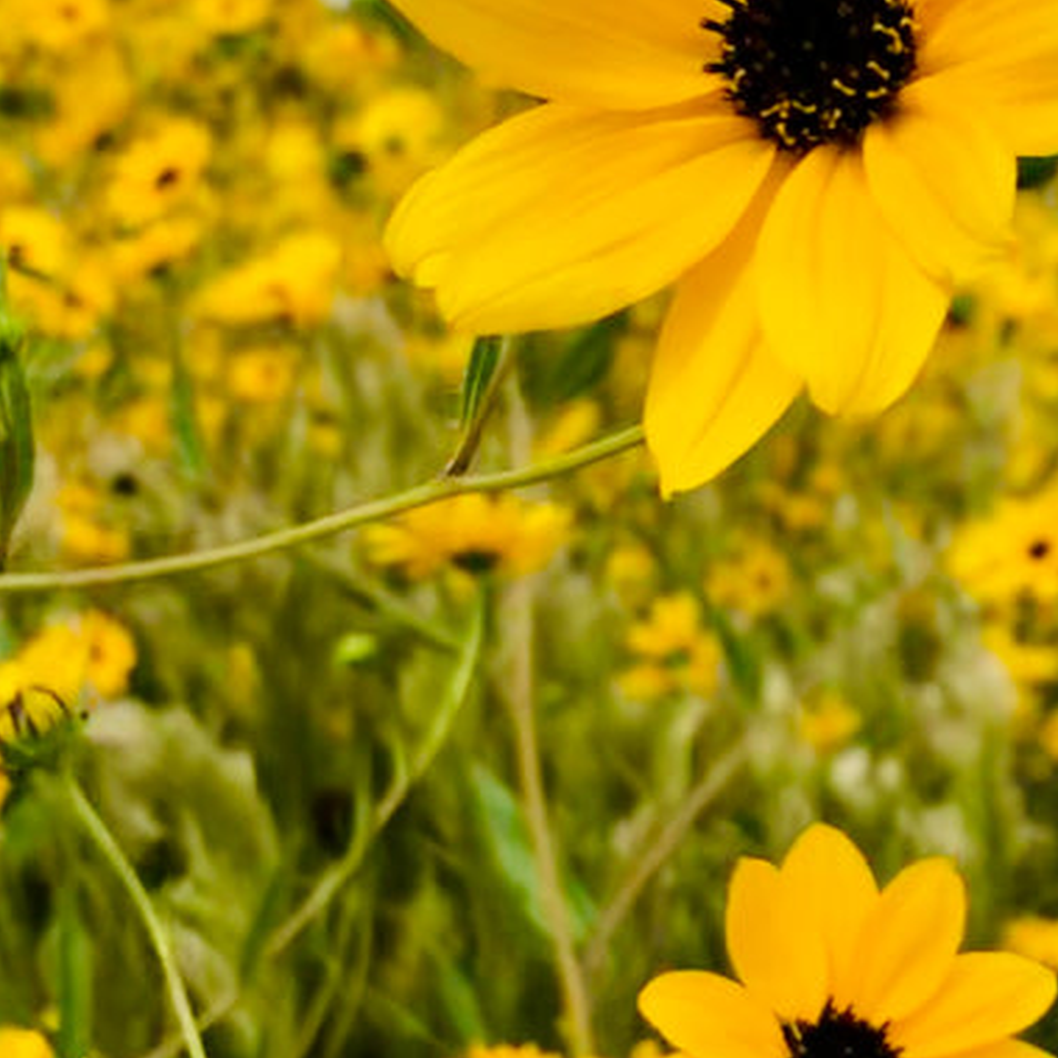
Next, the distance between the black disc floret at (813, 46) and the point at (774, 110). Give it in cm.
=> 0.6 centimetres
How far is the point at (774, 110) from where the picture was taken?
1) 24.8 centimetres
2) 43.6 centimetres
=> 1)
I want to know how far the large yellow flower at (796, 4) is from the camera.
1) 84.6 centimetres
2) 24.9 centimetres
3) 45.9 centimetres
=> 2)
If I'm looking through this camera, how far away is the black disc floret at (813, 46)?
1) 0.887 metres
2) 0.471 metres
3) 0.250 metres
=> 3)
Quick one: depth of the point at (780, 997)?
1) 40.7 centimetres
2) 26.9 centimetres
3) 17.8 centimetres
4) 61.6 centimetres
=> 2)
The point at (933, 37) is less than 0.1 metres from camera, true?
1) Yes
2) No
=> 2)
